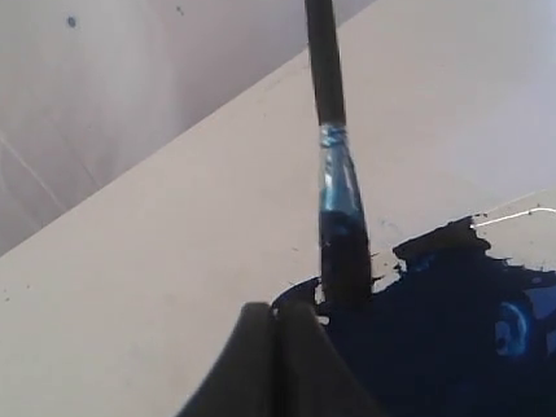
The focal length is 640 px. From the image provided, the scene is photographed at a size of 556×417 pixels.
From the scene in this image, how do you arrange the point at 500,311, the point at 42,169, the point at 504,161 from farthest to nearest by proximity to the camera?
1. the point at 42,169
2. the point at 504,161
3. the point at 500,311

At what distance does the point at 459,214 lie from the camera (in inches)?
19.22

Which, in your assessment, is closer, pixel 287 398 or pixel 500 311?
pixel 287 398

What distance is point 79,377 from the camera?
502mm

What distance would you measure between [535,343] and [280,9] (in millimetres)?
581

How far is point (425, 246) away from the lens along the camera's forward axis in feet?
1.49

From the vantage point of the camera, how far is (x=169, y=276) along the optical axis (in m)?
0.56

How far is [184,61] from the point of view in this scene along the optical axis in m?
0.79

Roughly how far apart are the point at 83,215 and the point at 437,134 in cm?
38.1

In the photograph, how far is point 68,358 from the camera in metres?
0.52

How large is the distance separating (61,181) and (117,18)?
20.7cm

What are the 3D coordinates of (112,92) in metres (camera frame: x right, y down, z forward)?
(-0.198, -0.139, 0.756)

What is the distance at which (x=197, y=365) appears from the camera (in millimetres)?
469

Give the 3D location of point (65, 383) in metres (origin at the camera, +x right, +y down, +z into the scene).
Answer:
(-0.165, 0.136, 0.501)

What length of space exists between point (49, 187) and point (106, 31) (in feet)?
0.65

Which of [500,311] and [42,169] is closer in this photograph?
[500,311]

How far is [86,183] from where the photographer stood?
0.79m

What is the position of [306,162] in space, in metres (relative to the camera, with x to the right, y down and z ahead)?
(0.028, -0.045, 0.618)

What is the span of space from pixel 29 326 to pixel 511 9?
23.25 inches

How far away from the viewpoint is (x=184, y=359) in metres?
0.48

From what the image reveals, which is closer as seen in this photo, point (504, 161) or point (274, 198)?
point (504, 161)

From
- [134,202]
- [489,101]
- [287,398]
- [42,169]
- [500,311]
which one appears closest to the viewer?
[287,398]

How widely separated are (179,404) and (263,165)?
0.884 ft
